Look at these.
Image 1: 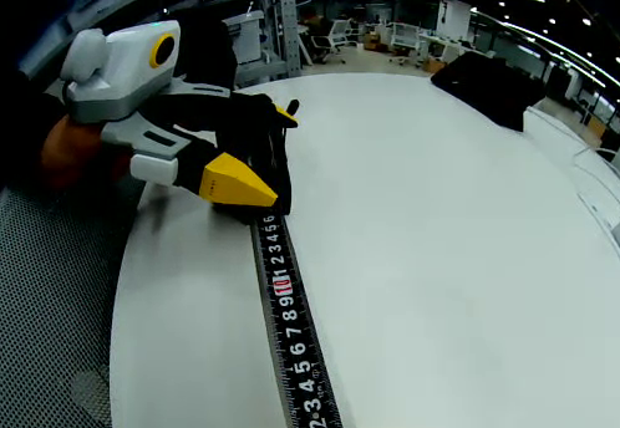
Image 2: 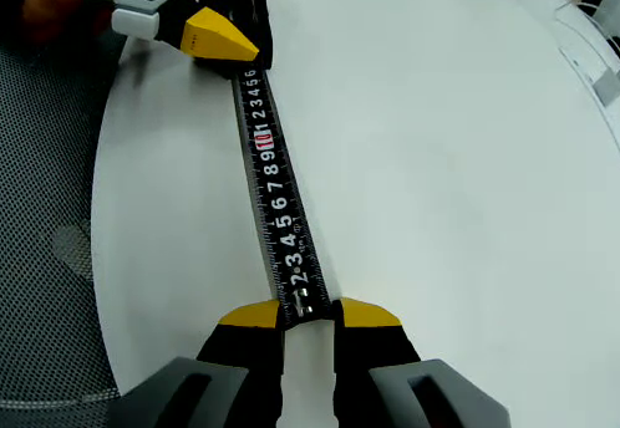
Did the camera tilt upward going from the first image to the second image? No.
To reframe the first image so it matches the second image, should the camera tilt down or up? Down.
